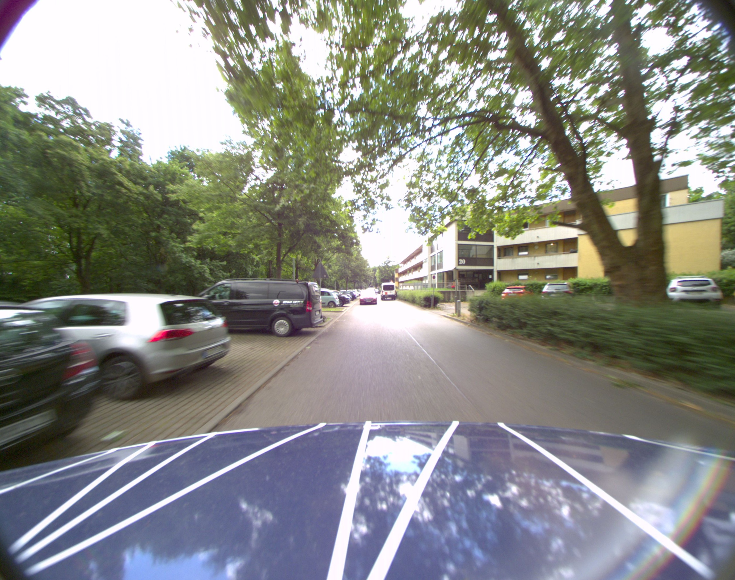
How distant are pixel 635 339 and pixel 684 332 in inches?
19.9

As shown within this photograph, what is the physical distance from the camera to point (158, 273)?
17225 millimetres

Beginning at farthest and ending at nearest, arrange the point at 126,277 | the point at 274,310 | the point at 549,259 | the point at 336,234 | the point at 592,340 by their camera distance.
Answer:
1. the point at 549,259
2. the point at 126,277
3. the point at 336,234
4. the point at 274,310
5. the point at 592,340

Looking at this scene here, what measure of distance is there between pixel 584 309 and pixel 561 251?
2678 cm

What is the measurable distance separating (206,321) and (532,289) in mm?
24536

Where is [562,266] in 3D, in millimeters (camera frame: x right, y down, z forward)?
(18630, -2566, 24876)

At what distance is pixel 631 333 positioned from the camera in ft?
12.9

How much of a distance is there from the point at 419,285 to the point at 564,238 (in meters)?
15.3

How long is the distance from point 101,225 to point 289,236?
1057 centimetres

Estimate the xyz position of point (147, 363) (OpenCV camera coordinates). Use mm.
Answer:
(-3005, 951, 3496)

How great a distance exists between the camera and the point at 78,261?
15778 millimetres

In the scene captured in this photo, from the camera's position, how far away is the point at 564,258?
24.7 meters

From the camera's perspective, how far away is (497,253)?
29.0 metres

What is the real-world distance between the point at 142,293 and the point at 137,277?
1026cm

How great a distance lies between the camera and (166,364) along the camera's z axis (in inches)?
141

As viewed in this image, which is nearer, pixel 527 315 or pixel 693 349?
pixel 693 349

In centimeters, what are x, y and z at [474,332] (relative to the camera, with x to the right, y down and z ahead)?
(383, 143, 935)

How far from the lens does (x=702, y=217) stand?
709 inches

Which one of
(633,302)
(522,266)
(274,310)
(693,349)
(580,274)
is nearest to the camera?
(693,349)

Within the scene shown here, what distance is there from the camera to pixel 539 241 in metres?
27.3

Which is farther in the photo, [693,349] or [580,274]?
[580,274]

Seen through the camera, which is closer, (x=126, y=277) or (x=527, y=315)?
(x=527, y=315)

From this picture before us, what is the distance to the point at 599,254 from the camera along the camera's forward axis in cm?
622
